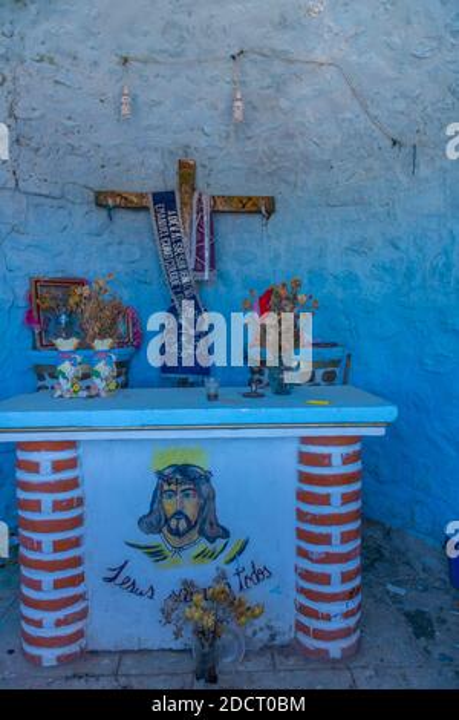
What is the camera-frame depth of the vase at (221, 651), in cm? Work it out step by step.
Edge pixels: (241, 630), (197, 681)
Physical span parallel to the image plane ≈ 37.5 cm
Span in pixels = √((241 - 197)² + (681 - 630)²) = 67 px
Focal length ≈ 530 px
Distance from the camera = focal length · physical span / span in pixels = 530 · 37.5 / 67 = 296.6 cm
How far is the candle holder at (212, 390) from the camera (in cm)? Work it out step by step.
Edge pixels: (210, 376), (213, 401)
Physical span parallel to the image plane ≈ 16.0 cm
Span in pixels = √((213 - 210)² + (401 - 376)²) = 25 px
Distance from the camera = focal length · physical span / span in pixels = 530 · 16.0 / 25 = 339.2 cm
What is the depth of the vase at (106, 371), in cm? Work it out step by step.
Edge pixels: (102, 352), (105, 396)
Physical span parallel to the image plane ≈ 29.1 cm
Span in pixels = √((105 - 102)² + (396 - 352)²) = 44 px
Distance from the camera = focal length · physical span / span in pixels = 530 · 29.1 / 44 = 350.5 cm
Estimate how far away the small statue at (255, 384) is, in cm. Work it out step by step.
Edge pixels: (252, 366), (253, 398)
Physical span parallel to the image plane ≈ 21.0 cm
Span in pixels = √((253 - 252)² + (398 - 366)²) = 32 px
Distance from the camera = focal length · physical span / span in pixels = 530 · 21.0 / 32 = 347.8 cm
